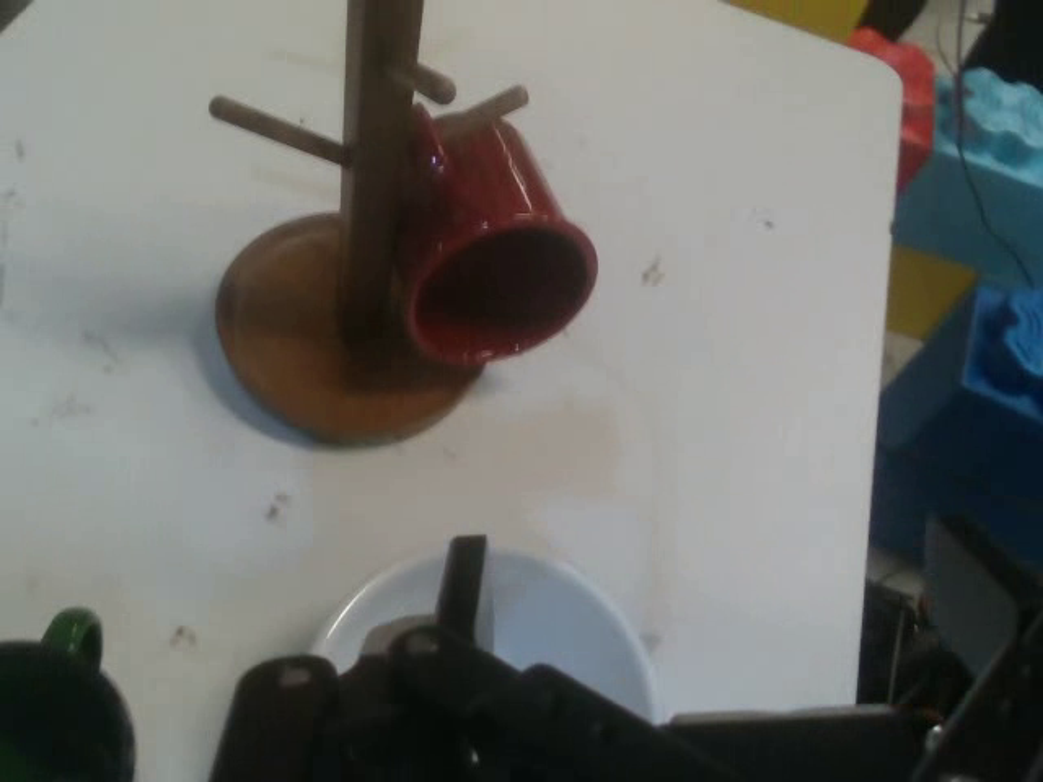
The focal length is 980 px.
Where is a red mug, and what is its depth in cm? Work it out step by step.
Pixel: (497, 272)
Edge pixels: (485, 363), (512, 128)
Span in the image = sqrt((512 - 485)^2 + (363 - 128)^2) = 237 px
Actual span ≈ 11.8 cm
Distance = focal length * actual span / span in the image = 980 * 11.8 / 237 = 48.8 cm
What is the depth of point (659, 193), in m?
0.666
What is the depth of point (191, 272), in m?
0.548
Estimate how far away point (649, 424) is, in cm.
56.3
